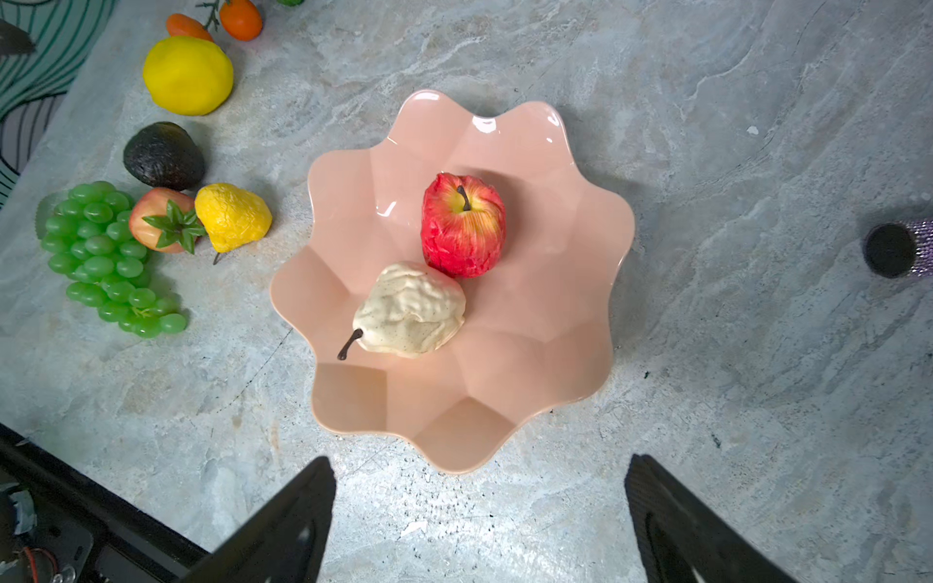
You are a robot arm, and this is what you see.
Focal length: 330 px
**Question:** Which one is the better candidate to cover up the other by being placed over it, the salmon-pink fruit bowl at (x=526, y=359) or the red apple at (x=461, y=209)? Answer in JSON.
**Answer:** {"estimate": "the salmon-pink fruit bowl"}

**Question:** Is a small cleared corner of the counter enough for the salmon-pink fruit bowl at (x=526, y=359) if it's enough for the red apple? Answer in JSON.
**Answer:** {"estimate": "no"}

